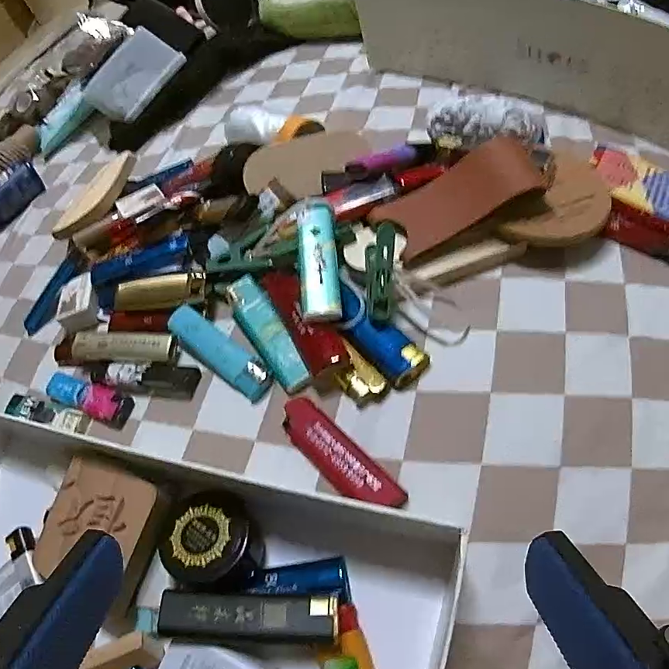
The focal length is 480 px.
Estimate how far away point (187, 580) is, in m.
0.19
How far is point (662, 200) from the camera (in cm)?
24.0
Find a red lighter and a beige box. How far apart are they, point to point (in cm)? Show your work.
Red lighter: pixel (340, 461), depth: about 22.7 cm
Beige box: pixel (522, 43), depth: about 28.4 cm
Offset in the image plane: about 35.0 cm
Depth offset = 28.4 - 22.7 = 5.7 cm
Straight-line distance = sqrt(offset in the image plane^2 + depth offset^2) = sqrt(35.0^2 + 5.7^2) = 35.5 cm
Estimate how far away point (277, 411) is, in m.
0.26
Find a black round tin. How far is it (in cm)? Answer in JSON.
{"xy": [210, 541], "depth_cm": 20.2}
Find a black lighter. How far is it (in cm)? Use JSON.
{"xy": [243, 616], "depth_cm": 18.4}
